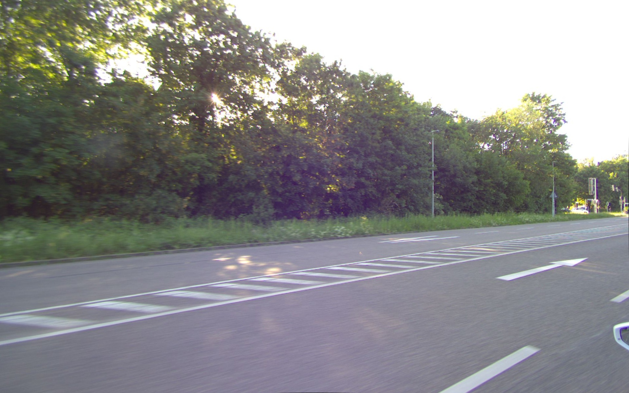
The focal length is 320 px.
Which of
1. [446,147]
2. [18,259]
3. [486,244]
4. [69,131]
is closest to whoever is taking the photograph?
[18,259]

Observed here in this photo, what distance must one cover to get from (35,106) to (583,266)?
66.8 feet

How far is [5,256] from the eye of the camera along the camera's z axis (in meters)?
9.09

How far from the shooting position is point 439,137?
38.2m

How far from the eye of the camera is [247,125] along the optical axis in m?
22.2

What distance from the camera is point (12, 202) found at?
17.3 metres

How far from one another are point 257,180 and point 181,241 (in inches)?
518

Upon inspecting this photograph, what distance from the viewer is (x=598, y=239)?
1353cm

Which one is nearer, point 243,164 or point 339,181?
point 243,164

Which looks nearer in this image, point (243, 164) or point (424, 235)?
point (424, 235)

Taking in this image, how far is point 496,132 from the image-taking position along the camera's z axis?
4830 centimetres

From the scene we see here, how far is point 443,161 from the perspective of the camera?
3628cm

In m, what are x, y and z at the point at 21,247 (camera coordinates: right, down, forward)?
(-8.81, 1.40, 9.61)

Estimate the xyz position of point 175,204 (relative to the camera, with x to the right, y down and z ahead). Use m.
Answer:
(-7.82, 0.31, 17.81)

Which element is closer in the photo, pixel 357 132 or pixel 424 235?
pixel 424 235

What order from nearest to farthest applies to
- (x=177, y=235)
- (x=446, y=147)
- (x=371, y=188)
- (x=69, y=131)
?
(x=177, y=235)
(x=69, y=131)
(x=371, y=188)
(x=446, y=147)

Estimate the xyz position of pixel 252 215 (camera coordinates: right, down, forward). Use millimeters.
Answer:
(-4015, 1001, 20052)

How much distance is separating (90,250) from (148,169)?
9747 millimetres

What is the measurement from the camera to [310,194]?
23.8 m

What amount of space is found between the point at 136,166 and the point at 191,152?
9.55 feet

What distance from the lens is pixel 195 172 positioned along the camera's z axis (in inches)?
857

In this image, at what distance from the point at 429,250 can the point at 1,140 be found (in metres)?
18.0

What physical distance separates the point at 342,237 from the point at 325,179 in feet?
26.4
